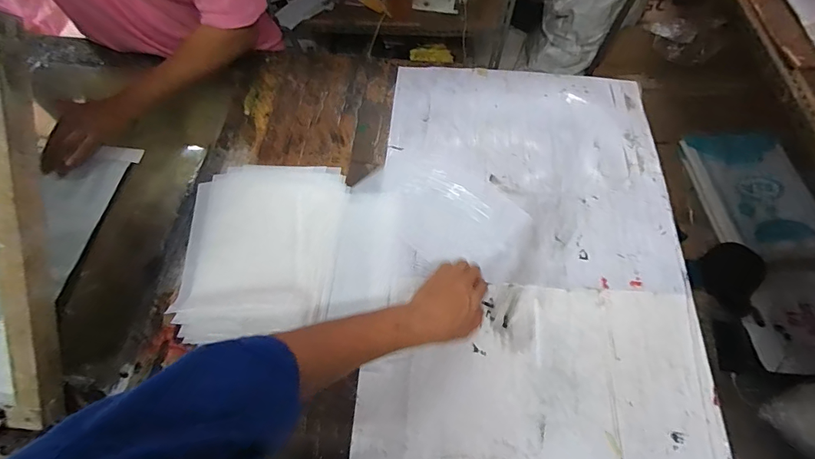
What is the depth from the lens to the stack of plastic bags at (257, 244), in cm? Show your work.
Edge pixels: (338, 169), (184, 342)
True size across the view ≈ 35.9 cm
Size in the image = √((338 - 184)² + (342 - 169)²) = 232 px
Focal length ≈ 430 px
Depth = focal length · true size / size in the image = 430 · 35.9 / 232 = 66.5 cm
